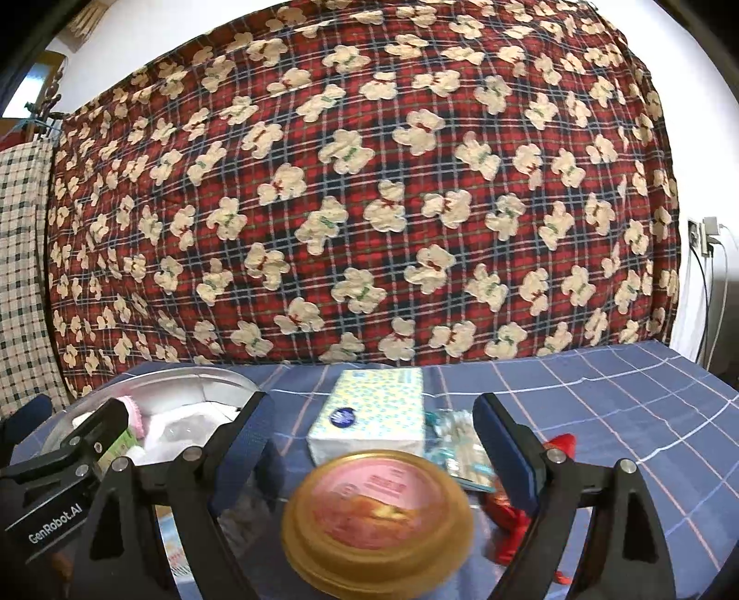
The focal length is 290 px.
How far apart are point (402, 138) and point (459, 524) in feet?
1.43

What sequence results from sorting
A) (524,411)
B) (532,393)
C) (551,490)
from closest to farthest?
(551,490) < (524,411) < (532,393)

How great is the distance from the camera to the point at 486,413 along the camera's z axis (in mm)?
97

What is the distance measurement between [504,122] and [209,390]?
58.5cm

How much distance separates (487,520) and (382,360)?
325mm

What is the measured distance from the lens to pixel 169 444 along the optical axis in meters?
0.21

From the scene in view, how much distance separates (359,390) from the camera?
0.27 meters

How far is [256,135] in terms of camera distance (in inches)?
13.98

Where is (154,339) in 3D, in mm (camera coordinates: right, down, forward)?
(-482, 47, 491)

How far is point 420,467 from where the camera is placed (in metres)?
0.17

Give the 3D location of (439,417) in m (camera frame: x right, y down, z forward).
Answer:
(0.070, 0.104, 0.278)

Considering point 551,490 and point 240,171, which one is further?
point 240,171

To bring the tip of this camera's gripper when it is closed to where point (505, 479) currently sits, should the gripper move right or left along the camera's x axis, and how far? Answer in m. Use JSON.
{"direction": "right", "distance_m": 0.042}

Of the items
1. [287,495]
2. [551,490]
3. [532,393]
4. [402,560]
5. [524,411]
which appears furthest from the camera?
[532,393]

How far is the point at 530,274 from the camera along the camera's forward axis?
41.3 cm

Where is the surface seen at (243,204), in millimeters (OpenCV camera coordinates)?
(-198, -174, 378)

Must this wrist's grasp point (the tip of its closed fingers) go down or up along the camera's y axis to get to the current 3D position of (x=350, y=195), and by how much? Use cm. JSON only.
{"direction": "up", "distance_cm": 21.0}

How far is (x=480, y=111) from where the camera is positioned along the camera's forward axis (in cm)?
33.0

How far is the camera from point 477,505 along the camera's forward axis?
0.17 metres

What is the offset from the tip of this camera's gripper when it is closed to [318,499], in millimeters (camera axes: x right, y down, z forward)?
(-34, 71, 12)

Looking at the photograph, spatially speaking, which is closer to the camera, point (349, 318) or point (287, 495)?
point (287, 495)

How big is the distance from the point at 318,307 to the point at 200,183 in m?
0.29

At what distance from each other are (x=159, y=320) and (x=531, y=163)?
74.5 cm

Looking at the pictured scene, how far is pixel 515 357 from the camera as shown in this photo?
453 mm

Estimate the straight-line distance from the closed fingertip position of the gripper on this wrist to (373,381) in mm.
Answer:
163

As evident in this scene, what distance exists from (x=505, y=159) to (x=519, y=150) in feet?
0.12

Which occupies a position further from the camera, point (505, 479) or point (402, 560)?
point (402, 560)
